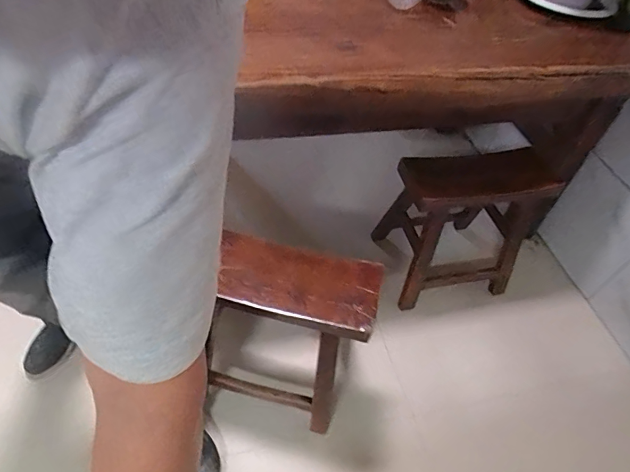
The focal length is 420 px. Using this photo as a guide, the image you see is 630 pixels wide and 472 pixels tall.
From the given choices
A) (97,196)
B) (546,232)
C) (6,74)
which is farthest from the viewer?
(546,232)

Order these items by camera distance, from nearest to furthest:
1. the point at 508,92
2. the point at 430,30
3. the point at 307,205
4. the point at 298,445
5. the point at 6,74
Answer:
the point at 6,74
the point at 508,92
the point at 430,30
the point at 298,445
the point at 307,205

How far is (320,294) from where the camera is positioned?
0.90 m

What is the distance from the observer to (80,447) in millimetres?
1109

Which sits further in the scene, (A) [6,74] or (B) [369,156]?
(B) [369,156]

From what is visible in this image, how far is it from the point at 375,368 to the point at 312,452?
1.033ft

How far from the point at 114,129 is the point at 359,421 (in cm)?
129.8

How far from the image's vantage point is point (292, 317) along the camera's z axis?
34.47 inches

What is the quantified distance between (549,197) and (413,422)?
2.591ft

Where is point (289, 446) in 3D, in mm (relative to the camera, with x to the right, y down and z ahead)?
(-77, 627, 1248)

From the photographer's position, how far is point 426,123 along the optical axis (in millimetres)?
1028

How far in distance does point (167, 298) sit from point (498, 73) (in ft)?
3.09

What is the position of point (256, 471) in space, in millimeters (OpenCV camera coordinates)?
(-167, 669, 1187)

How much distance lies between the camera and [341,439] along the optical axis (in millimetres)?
1262

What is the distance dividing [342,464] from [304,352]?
1.121 feet

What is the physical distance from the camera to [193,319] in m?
0.27

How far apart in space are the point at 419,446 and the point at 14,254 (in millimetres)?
1153

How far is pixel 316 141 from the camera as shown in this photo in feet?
6.21

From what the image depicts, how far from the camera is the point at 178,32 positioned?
0.528 feet

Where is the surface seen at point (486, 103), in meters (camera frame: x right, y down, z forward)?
(0.394, -0.306, 0.965)

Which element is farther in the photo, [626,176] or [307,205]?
[307,205]

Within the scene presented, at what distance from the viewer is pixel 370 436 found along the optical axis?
49.96 inches

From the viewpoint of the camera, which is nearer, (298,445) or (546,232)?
(298,445)
